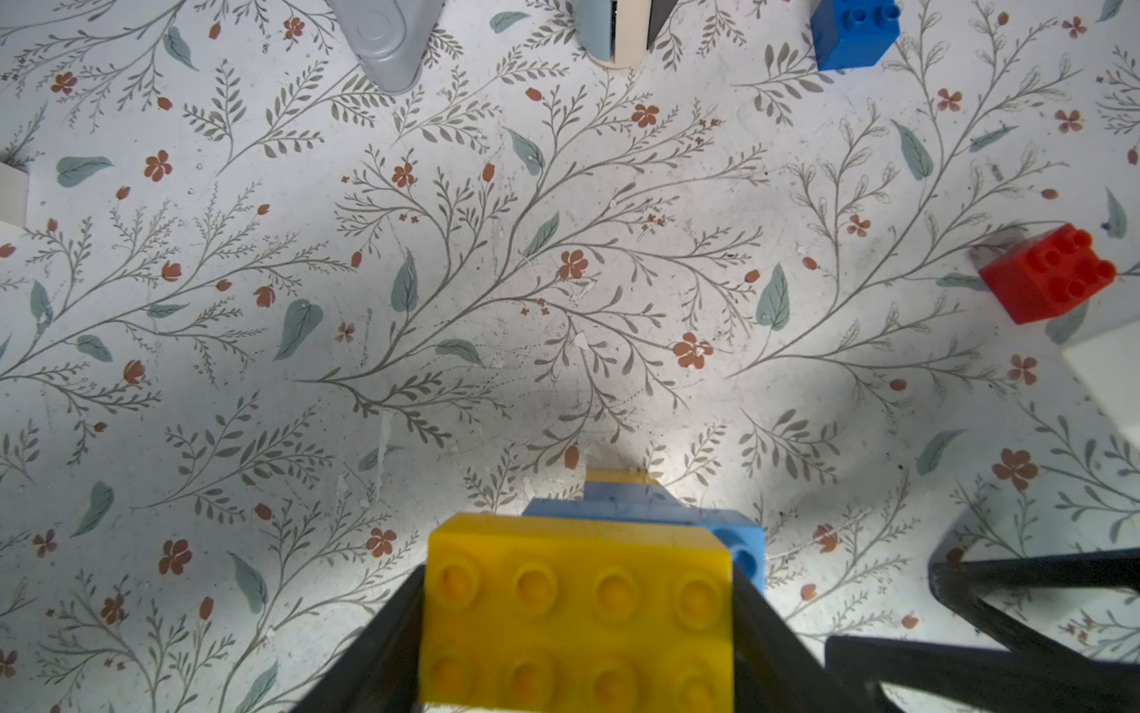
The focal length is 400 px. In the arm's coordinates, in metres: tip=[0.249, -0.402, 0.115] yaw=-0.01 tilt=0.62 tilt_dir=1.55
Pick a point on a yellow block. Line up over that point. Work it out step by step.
Yellow block: pixel (576, 606)
Spot straight below the gripper: (569, 582)
Error right in the image ≈ 0.001 m
Error up in the image ≈ 0.002 m
Image right, in the arm's axes = (cos(yaw), sin(yaw)) = (cos(-0.01), sin(-0.01)) = (1.000, -0.010)
Image up, in the arm's axes = (-sin(yaw), cos(yaw)) = (0.010, 1.000)
Move = error right × image right + error up × image up = 0.001 × (1.000, -0.010) + 0.002 × (0.010, 1.000) = (0.001, 0.002) m
Target = tip + move = (0.249, -0.402) + (0.001, 0.002) = (0.250, -0.400) m
Distance to move = √(0.001² + 0.002²) = 0.002 m
Lined up already (within 0.02 m)? 0.002 < 0.02, so yes
